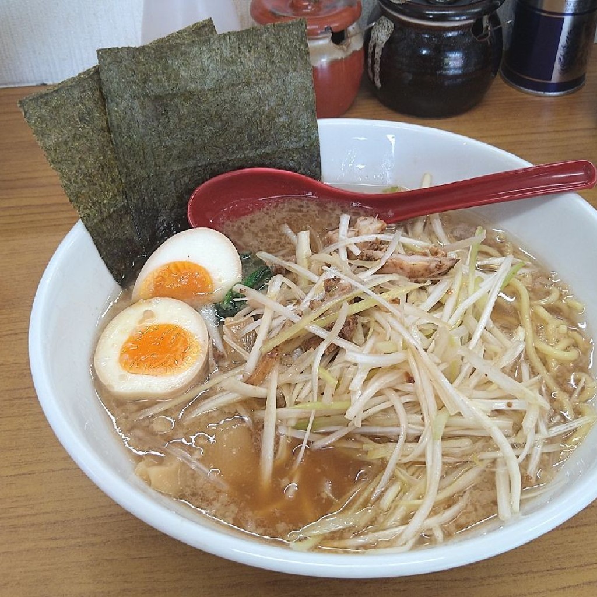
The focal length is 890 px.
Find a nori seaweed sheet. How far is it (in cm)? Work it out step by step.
Pixel: (94, 157)
Opposite edges: (86, 72), (119, 283)
Span in the image = √((119 − 86)² + (283 − 72)²) = 214 px
True span ≈ 9.2 cm
Depth = focal length × true span ÷ span in the image = 890 × 9.2 ÷ 214 = 38.3 cm
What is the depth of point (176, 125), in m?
0.411
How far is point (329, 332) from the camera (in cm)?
36.4
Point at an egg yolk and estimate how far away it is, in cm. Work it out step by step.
Pixel: (158, 350)
Opposite edges: (119, 355), (198, 344)
Span in the image = √((198 − 119)² + (355 − 344)²) = 80 px
True span ≈ 3.4 cm
Depth = focal length × true span ÷ span in the image = 890 × 3.4 ÷ 80 = 37.8 cm
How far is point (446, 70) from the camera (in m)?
0.507
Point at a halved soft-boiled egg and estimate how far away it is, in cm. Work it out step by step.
Pixel: (151, 349)
Opposite edges: (98, 376), (204, 323)
Span in the image = √((204 − 98)² + (376 − 323)²) = 119 px
True span ≈ 5.1 cm
Depth = focal length × true span ÷ span in the image = 890 × 5.1 ÷ 119 = 38.1 cm
